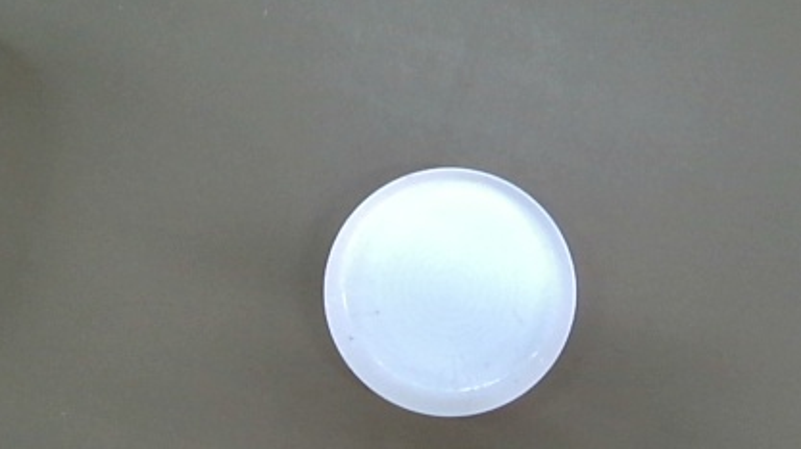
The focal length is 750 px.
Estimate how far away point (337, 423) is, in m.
0.578
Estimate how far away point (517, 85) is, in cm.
54.8
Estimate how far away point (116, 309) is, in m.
0.573
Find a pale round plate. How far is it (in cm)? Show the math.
Pixel: (452, 292)
Edge pixels: (325, 292), (575, 292)
Apparent size = 575 − 325 = 250 px
True size ≈ 18.6 cm
Distance = focal length × true size / apparent size = 750 × 18.6 / 250 = 55.8 cm
